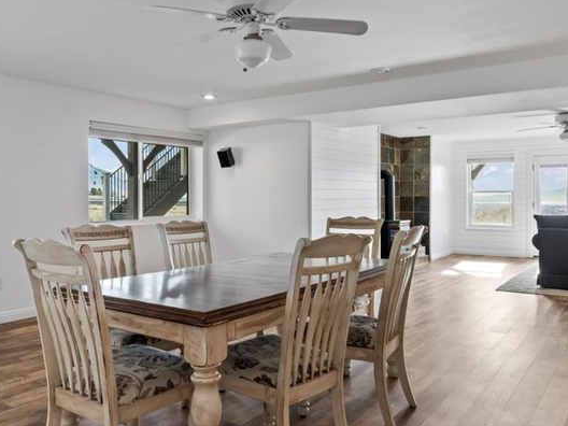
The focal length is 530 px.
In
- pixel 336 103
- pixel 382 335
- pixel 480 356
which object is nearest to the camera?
pixel 382 335

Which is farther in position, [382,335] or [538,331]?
[538,331]

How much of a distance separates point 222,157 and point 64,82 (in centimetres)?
224

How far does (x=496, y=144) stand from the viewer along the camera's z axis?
33.8 ft

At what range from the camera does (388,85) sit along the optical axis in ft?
17.3

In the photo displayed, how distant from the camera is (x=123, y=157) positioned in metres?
6.23

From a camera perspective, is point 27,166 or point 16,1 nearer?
point 16,1

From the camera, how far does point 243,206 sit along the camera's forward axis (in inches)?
268

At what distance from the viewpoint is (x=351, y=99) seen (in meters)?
5.58

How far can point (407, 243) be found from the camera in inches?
107

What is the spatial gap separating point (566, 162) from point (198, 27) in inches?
333

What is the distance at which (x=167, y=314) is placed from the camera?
2.01 m

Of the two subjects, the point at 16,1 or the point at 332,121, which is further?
the point at 332,121

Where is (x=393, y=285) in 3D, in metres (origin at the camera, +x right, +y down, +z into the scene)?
(0.54, 0.36, 2.66)

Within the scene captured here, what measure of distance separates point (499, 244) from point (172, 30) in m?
8.44

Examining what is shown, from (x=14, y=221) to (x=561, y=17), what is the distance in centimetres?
483

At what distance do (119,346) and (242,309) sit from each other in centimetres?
92

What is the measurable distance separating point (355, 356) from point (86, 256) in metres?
1.56

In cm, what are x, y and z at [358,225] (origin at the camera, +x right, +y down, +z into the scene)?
(55, 9, 393)

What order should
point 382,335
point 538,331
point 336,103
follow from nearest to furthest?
point 382,335, point 538,331, point 336,103

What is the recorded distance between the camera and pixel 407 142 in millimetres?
9993

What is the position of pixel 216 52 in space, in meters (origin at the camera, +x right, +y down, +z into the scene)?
(-0.55, -1.32, 4.23)

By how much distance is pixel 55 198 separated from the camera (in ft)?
17.4
